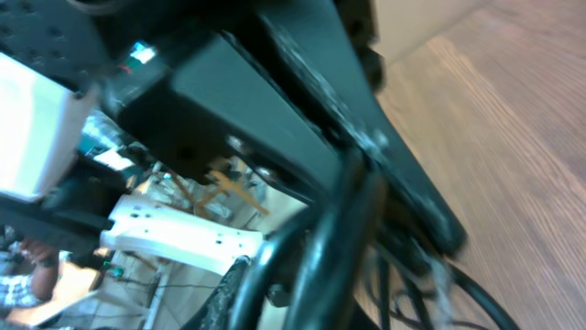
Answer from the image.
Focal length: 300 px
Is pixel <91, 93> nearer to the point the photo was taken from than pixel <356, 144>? No.
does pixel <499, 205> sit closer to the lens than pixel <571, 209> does No.
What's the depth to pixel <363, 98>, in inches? 2.9 inches.
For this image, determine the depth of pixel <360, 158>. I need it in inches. 2.8 inches.
